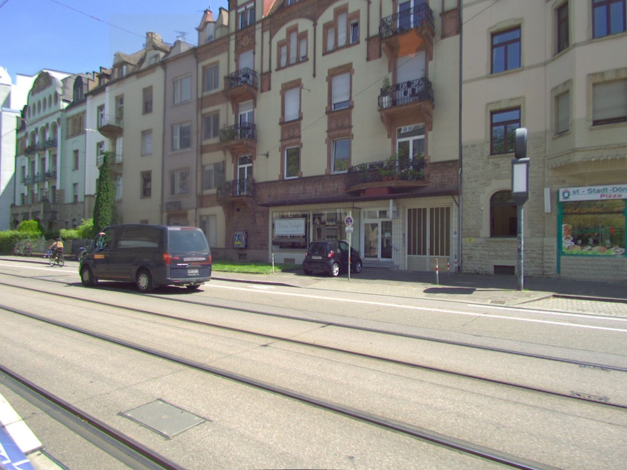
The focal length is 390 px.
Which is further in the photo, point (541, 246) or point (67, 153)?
point (67, 153)

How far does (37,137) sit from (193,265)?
1776 inches

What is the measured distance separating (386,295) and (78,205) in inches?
1532

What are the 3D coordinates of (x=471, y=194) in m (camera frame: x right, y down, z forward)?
(7.03, -1.76, 17.71)

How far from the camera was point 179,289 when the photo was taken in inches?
414

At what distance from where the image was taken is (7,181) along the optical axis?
179 ft

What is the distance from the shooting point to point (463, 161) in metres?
17.9

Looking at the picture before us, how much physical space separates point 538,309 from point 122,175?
33.8 meters

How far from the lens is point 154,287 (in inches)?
421

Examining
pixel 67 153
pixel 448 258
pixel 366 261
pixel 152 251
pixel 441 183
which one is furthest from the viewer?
pixel 67 153

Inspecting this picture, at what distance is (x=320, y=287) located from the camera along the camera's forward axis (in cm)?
1261

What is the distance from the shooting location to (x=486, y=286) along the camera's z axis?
1292 centimetres

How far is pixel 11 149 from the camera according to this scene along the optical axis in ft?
180

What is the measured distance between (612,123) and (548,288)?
6.54 m

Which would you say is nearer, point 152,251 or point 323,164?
point 152,251

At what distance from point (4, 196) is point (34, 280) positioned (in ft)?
184

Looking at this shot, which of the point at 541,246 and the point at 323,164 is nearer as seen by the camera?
the point at 541,246

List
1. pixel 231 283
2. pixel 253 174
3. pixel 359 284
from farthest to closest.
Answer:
pixel 253 174
pixel 359 284
pixel 231 283

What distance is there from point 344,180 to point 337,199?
108cm

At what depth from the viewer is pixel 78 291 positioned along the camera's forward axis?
9.50 metres

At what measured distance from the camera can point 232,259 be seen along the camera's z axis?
11006mm

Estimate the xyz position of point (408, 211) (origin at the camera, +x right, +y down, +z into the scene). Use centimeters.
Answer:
(471, -113, 1961)

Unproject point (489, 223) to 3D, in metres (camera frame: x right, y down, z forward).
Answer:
(7.63, -0.49, 17.31)
